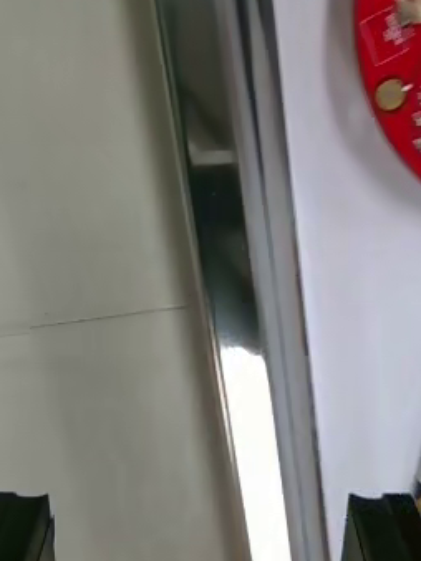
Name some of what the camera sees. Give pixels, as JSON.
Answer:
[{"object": "shiny metal tray", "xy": [208, 33]}]

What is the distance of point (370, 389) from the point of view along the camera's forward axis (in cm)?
17.9

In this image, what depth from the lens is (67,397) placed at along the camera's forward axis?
16.9 cm

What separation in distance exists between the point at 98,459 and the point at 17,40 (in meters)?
0.11

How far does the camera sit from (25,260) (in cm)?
15.2

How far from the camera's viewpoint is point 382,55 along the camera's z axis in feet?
0.43

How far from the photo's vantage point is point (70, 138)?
142 mm

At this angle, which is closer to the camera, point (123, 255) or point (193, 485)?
point (123, 255)

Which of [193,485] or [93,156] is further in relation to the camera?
[193,485]

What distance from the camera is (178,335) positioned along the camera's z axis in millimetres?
165

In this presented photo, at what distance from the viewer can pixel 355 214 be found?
6.22 inches

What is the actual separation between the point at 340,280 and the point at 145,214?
0.05m

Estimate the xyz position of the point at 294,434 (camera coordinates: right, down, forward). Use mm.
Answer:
(22, 40, 181)

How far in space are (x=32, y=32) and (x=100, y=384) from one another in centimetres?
8.7

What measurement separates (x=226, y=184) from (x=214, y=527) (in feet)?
0.34

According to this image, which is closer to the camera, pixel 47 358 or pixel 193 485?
pixel 47 358

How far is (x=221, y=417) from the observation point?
17.3 cm

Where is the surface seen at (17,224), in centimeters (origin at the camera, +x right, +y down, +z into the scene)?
(-4.4, -1.3, 14.8)
